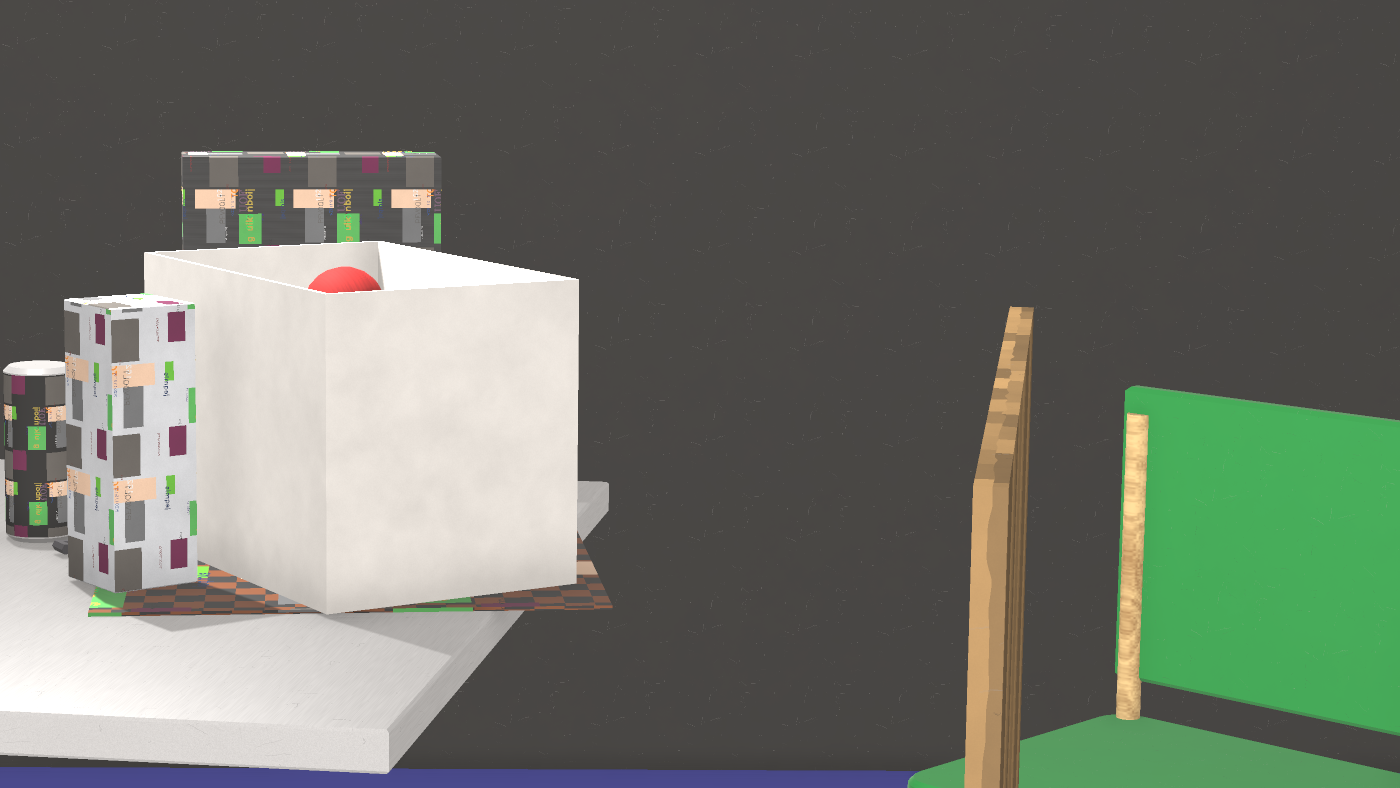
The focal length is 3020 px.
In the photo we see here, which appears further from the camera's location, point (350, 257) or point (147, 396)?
point (350, 257)

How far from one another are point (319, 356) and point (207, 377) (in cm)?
18.3

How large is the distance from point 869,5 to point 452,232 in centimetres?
75.7

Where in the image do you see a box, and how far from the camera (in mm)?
(131, 441), 2107 mm

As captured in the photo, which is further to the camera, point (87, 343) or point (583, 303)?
point (583, 303)

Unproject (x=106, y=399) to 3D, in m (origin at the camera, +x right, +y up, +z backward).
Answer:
(-0.413, -0.004, -2.100)

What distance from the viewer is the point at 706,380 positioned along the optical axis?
4.877m

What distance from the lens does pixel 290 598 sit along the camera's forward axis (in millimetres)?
2105

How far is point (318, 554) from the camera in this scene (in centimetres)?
206.4

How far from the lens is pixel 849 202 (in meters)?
4.842

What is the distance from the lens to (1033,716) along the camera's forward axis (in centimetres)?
498.2

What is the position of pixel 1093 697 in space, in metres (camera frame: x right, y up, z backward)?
(0.650, -0.501, -4.981)

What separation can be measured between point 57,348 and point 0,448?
188mm

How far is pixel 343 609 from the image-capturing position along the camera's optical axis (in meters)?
2.066

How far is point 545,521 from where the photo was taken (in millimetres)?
2149

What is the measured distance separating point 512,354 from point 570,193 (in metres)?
2.725

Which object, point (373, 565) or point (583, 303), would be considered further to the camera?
point (583, 303)

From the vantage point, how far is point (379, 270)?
237.9cm
